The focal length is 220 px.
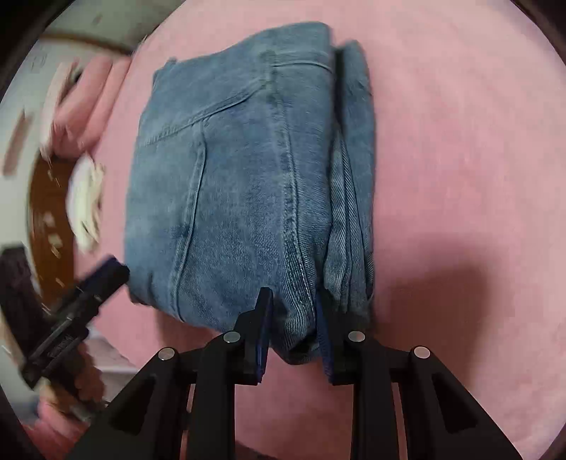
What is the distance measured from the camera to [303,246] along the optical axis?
11.4cm

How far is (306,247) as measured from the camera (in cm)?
11.5

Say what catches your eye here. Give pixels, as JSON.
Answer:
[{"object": "wooden headboard", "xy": [50, 219]}, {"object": "white cloth", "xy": [87, 205]}, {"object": "jeans", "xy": [230, 184]}]

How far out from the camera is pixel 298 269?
114 millimetres

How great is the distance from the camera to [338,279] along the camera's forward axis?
117 millimetres

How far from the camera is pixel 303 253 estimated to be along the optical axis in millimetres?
114
